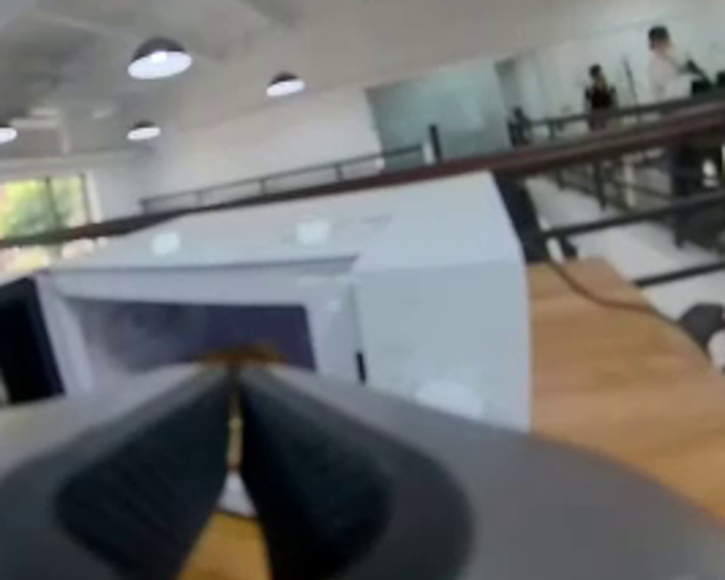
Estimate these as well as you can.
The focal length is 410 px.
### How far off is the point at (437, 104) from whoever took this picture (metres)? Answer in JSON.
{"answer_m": 4.979}

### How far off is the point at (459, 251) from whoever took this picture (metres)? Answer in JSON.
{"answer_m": 0.211}

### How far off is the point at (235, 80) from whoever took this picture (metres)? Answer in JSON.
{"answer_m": 4.909}

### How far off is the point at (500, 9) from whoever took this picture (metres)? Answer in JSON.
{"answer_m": 4.464}

